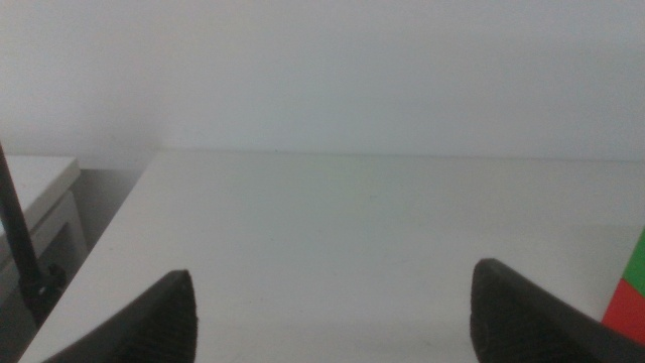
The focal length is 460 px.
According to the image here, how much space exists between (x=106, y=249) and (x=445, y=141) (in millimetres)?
451

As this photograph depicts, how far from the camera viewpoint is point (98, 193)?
66.7 cm

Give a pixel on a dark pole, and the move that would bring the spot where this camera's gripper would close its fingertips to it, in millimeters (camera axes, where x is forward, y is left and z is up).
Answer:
[20,251], offset (290, 273, -31)

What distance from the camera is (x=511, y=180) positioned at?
0.614m

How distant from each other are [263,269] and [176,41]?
0.321 meters

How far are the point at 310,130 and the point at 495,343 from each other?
54.3cm

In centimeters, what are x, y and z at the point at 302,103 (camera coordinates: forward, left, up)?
(61.4, 2.6, 10.6)

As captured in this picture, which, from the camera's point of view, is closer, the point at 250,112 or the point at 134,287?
the point at 134,287

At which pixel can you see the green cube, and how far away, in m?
(636, 264), 0.340 m

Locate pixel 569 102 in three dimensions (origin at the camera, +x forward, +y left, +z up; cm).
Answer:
(62.5, -33.8, 10.9)

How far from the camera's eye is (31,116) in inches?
24.08

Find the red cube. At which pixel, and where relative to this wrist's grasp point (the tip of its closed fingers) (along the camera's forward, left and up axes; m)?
(629,313), offset (0.228, -0.230, -0.069)

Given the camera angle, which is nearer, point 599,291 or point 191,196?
point 599,291

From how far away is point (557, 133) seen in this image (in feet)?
2.124

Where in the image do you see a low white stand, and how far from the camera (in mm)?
[36,187], 522 mm

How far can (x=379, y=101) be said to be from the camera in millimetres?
615

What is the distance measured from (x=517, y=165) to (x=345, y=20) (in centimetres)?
32.0

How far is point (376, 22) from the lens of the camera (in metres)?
0.568

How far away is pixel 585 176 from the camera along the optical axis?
636 mm

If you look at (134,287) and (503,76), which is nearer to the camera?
(134,287)

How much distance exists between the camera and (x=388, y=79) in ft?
1.970
